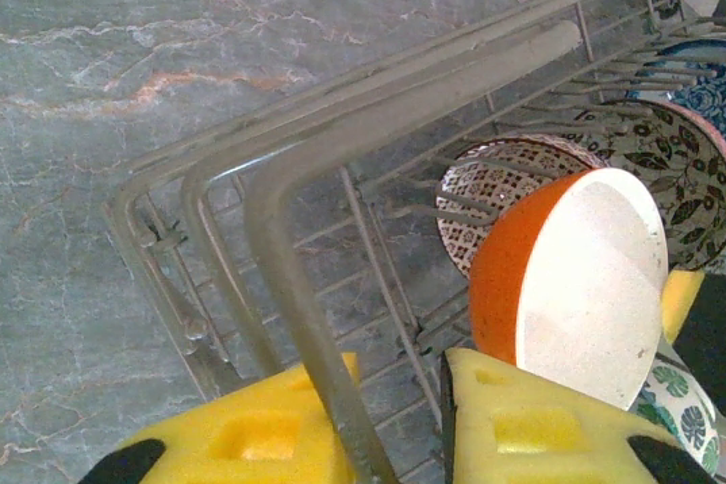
(1) If the brown patterned bowl near (479,177) swapped spots with whatever lies at the centre of the frame, would the centre item head left or right?
Solution: Right.
(2) If a hook dragged the brown patterned bowl near (479,177) horizontally until it lined up with the picture's centre, would it move right or left?
Solution: Left.
